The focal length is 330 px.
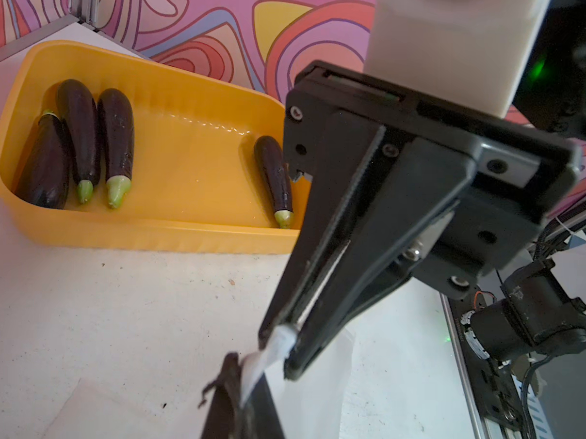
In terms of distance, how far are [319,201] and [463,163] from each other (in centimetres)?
4.3

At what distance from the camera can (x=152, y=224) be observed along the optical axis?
0.288 m

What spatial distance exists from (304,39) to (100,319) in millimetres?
499

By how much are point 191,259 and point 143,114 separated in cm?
22.0

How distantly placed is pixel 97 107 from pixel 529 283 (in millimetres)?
565

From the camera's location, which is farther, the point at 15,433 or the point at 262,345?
the point at 15,433

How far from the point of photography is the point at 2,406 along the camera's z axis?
0.208m

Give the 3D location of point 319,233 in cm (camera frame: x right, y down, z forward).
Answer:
(0.8, 0.4, 10.8)

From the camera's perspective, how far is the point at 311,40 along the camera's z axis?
1.787 ft

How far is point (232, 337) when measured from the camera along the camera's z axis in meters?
0.330

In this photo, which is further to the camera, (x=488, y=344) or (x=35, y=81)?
(x=488, y=344)

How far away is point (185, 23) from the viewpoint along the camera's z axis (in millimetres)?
536

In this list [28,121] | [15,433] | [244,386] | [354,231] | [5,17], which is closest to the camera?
[244,386]

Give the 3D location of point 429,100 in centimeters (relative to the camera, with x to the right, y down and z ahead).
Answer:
(4.5, -3.9, 11.8)

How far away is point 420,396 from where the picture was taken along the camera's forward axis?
420 mm

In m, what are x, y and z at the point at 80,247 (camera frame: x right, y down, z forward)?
(-0.208, 0.027, 0.291)

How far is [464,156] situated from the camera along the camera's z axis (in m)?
0.107

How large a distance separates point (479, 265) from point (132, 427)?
0.258 meters

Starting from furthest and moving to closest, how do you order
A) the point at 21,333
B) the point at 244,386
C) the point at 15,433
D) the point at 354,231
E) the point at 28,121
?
the point at 28,121 → the point at 21,333 → the point at 15,433 → the point at 354,231 → the point at 244,386

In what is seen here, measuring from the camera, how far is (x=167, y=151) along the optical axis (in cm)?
41.5

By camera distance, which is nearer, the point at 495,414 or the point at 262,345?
the point at 262,345

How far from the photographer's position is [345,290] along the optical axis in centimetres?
10.5

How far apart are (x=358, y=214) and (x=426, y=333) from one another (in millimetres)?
424
